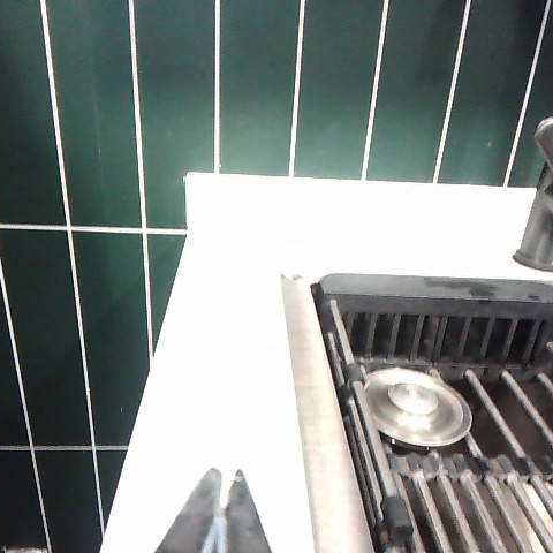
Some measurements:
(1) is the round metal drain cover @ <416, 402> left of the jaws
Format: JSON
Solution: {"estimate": false}
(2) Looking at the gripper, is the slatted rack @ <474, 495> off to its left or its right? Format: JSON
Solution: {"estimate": "right"}
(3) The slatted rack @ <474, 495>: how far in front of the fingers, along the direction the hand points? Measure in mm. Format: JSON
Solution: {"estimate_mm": 162}
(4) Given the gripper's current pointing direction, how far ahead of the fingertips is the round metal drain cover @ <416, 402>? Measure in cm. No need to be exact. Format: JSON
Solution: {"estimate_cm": 23}
